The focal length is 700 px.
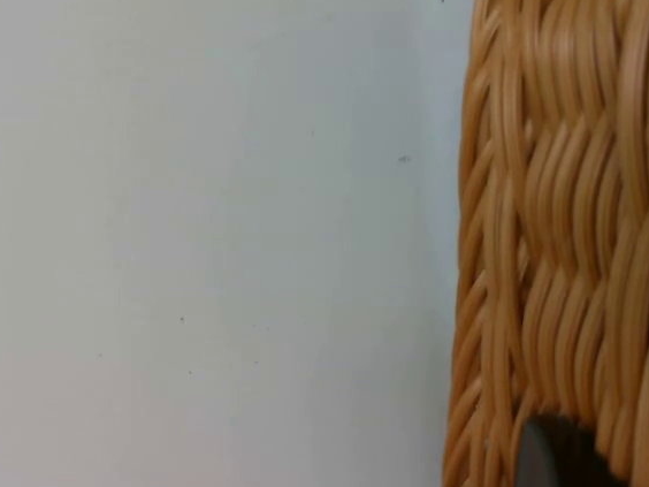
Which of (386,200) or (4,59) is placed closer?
(4,59)

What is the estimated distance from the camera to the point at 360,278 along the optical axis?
0.310m

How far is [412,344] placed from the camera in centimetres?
32.6

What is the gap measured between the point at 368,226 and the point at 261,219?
5.2 centimetres

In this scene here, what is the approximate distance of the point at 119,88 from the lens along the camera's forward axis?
0.256 meters

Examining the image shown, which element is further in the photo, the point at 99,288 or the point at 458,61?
the point at 458,61

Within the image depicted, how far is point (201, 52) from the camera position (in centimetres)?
27.1

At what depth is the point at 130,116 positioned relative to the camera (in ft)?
0.849

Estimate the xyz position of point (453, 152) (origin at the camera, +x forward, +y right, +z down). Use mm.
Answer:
(333, 61, -43)

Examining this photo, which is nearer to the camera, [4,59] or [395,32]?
[4,59]

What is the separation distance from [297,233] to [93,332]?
8.9 cm

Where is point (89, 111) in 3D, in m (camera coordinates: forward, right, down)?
(0.252, -0.082, -0.046)

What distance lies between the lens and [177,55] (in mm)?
266

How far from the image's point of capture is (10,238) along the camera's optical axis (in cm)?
24.1

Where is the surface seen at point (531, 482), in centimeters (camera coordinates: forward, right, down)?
(10.7, 3.1, 3.7)

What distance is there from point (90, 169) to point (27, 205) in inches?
0.96

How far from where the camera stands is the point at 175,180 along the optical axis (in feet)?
0.878

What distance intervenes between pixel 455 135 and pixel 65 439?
21.1cm

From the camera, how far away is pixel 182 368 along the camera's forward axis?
10.70 inches

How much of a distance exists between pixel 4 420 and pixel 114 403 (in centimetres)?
3.6

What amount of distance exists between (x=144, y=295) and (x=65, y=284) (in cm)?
2.8
